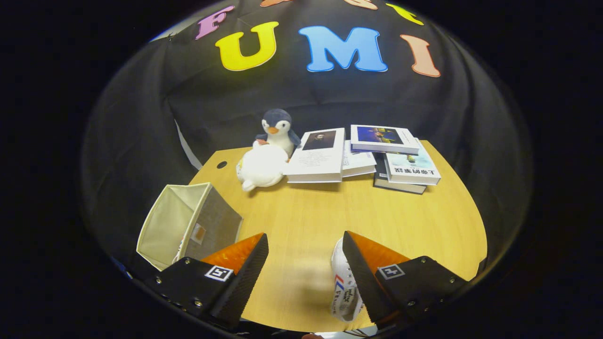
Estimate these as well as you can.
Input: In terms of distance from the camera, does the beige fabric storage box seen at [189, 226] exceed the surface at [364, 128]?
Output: No
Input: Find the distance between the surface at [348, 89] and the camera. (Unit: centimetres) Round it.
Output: Approx. 57 cm
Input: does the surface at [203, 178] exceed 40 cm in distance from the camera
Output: Yes
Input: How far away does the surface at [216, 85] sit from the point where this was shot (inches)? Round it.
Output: Approx. 23 in
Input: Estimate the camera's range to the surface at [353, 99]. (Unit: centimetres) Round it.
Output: Approx. 60 cm
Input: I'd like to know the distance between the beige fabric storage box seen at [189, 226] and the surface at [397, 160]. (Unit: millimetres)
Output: Approx. 553 mm
